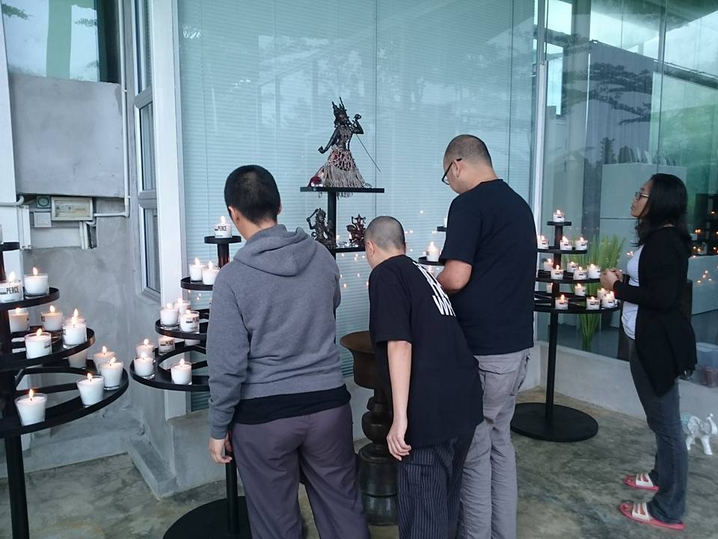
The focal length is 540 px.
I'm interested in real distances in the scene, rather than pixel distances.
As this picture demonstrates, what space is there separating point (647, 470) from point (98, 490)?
112 inches

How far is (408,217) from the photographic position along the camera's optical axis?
11.5 feet

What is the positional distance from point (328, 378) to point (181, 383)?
72 cm

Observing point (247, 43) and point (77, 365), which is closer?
point (77, 365)

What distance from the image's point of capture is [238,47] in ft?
8.98

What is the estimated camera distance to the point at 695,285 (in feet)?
11.6

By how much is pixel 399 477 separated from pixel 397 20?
2.69m

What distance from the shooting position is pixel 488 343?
1924mm

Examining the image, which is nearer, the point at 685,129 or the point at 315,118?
the point at 315,118

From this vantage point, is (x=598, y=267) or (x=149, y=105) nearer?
(x=149, y=105)

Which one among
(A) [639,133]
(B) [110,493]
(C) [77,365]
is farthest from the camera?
(A) [639,133]

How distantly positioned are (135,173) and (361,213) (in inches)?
52.2

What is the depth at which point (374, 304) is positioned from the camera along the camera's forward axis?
5.54 ft

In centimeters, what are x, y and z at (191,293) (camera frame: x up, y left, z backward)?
(-12, 85, -275)

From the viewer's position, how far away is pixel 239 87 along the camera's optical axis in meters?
2.75

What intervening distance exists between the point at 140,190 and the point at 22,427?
169 centimetres

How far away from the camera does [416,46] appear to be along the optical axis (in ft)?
11.1

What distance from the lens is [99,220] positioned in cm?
320

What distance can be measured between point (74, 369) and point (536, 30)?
3761mm

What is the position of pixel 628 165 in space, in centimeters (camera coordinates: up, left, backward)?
(74, -192, -386)

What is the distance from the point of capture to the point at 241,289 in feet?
5.05

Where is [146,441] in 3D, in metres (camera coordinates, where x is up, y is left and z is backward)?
(-0.97, 1.20, -3.07)

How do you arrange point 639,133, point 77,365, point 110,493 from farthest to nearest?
point 639,133 > point 110,493 > point 77,365
